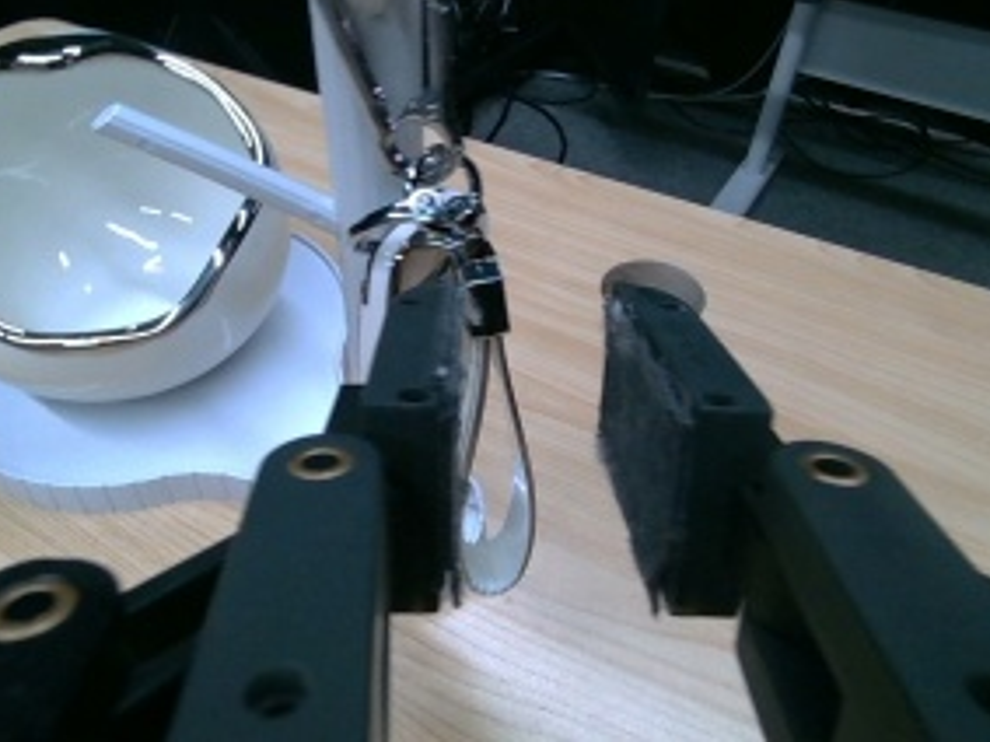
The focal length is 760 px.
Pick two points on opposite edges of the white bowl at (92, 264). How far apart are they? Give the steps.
Actual span ≈ 12.3 cm
Opposite edges: (37, 40), (131, 396)
Span in the image = sqrt((131 - 37)^2 + (396 - 40)^2) = 368 px
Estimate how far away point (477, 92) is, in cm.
175.3
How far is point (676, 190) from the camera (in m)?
1.587
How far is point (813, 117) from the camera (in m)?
1.830
